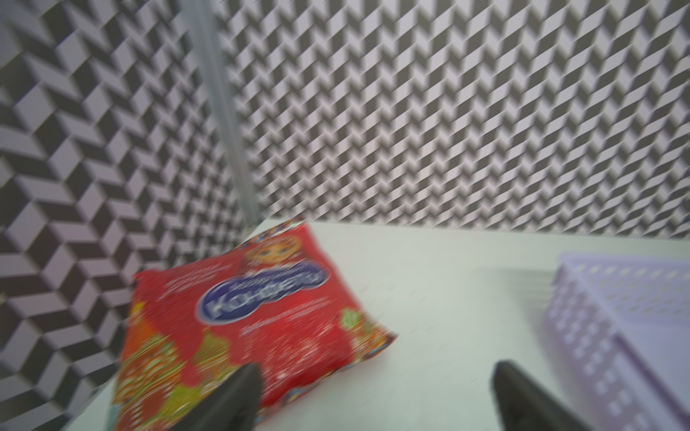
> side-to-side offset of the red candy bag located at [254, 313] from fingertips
That's 0.109m left.
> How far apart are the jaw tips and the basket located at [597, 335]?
Distance is 0.214m.
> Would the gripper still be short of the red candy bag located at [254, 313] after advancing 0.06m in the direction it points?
Yes.
